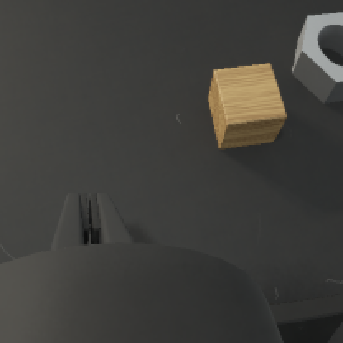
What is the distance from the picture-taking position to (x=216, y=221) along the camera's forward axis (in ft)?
0.639

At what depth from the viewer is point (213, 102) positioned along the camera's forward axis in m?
0.203

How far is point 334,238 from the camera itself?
19.4 cm

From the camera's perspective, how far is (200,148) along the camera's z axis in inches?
8.11
